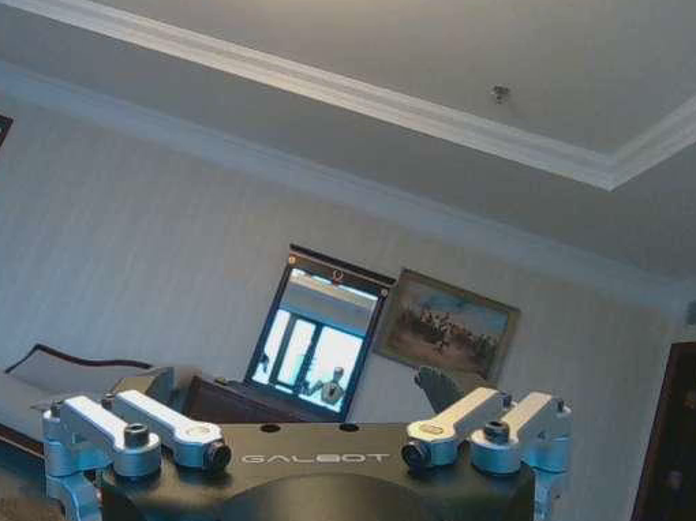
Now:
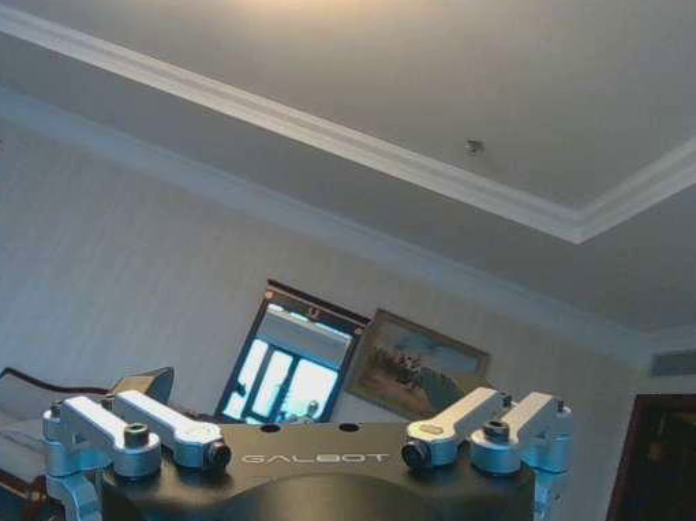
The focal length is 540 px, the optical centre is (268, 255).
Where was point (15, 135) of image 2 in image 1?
[28, 113]
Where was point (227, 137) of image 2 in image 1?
[241, 101]
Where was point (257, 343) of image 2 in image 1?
[280, 312]
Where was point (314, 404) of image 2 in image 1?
[340, 370]
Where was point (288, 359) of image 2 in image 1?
[311, 327]
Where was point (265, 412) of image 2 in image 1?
[290, 380]
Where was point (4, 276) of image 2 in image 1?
[27, 255]
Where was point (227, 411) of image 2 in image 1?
[255, 378]
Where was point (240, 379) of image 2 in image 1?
[266, 348]
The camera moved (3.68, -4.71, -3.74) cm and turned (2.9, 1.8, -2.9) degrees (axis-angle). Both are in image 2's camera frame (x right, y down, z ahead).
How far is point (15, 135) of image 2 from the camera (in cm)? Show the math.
In image 1: (28, 113)
Lens distortion: small
Without the rotation = (28, 113) rotated by (-2.9, -1.8, 2.9) degrees = (17, 128)
Parallax in y = 128 - 135 = -7 px, too small to triangulate
Estimated depth ≈ 409.2 cm
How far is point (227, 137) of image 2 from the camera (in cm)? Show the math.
In image 1: (241, 101)
Lens distortion: small
Without the rotation = (241, 101) rotated by (-2.9, -1.8, 2.9) degrees = (231, 128)
Parallax in y = 128 - 137 = -9 px, too small to triangulate
Estimated depth ≈ 339.4 cm
